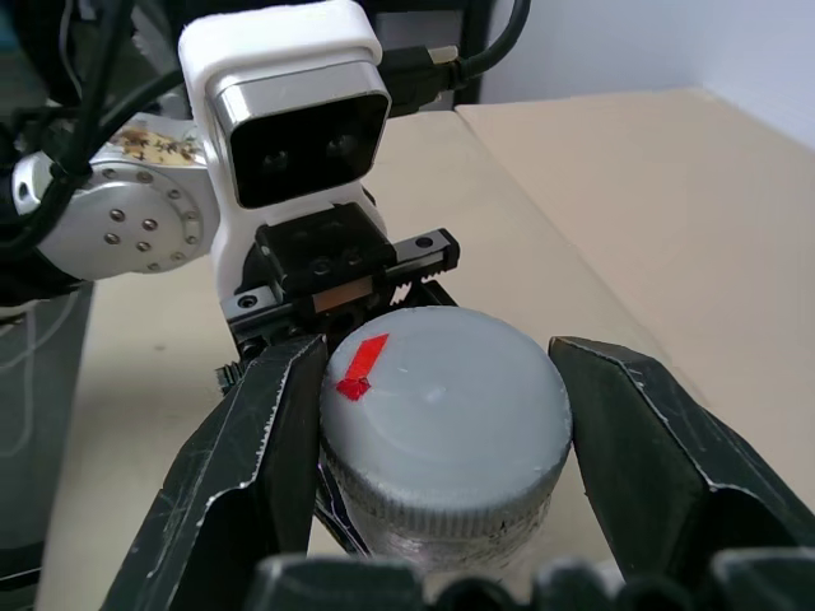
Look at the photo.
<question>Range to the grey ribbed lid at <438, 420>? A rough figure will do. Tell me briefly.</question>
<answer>The camera sees the grey ribbed lid at <438, 420> at a depth of 9 cm.</answer>
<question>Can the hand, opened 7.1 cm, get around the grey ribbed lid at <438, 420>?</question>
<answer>yes</answer>
